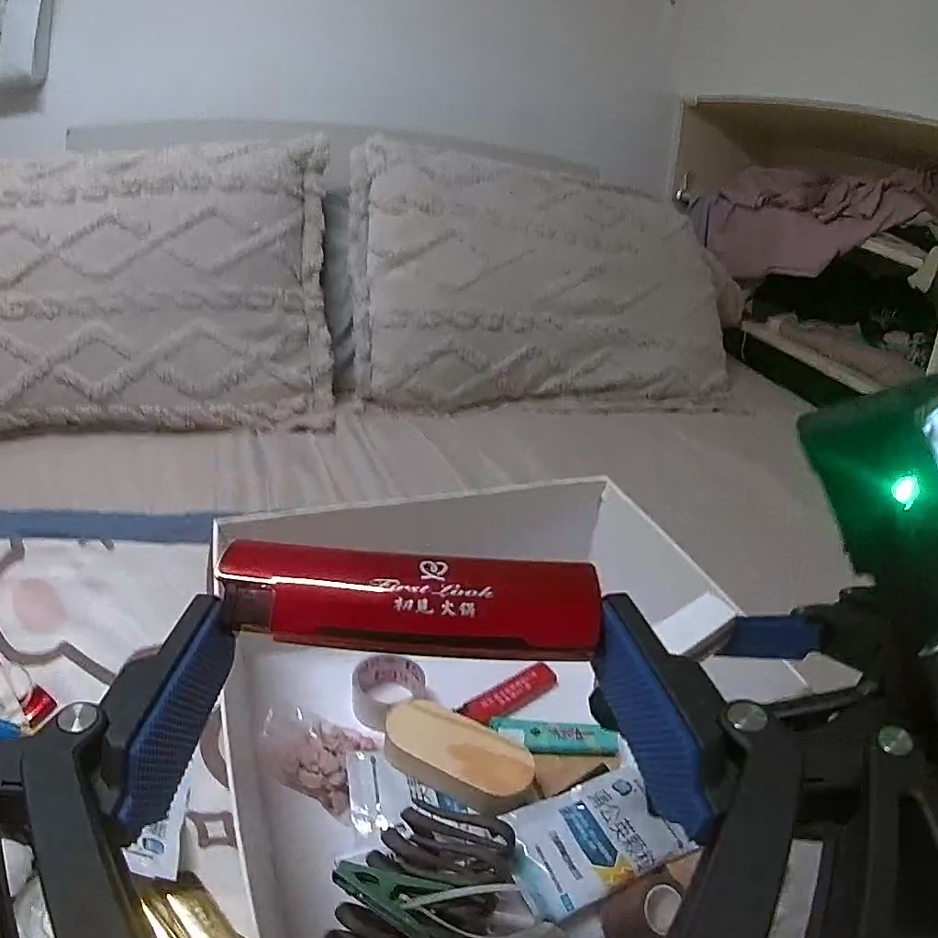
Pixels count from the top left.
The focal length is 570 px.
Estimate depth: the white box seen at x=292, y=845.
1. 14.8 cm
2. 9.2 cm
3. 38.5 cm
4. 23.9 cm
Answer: 4
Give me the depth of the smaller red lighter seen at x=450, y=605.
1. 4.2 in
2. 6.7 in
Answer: 1
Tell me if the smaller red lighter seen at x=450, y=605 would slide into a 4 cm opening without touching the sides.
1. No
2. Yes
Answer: 2
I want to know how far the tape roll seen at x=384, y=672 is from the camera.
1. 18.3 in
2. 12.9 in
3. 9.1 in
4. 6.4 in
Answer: 2
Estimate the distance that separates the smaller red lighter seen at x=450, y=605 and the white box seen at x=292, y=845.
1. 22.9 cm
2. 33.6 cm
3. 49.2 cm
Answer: 1
